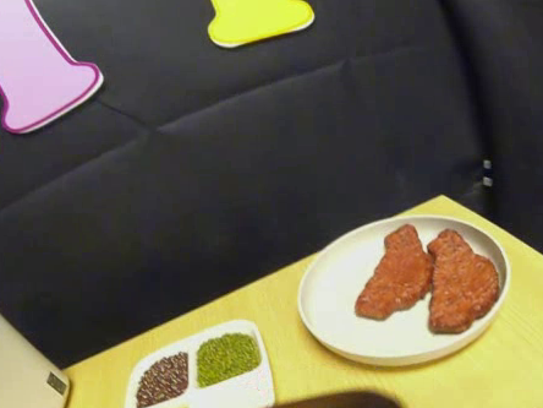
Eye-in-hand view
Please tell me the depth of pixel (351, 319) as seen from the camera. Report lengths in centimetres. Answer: 33.5 cm
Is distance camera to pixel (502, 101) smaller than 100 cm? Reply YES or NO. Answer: YES
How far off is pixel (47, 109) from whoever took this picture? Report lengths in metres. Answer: 0.450 m
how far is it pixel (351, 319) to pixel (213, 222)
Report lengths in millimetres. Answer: 289 mm
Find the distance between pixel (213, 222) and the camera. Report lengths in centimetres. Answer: 56.3 cm
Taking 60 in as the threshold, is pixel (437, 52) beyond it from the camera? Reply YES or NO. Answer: NO
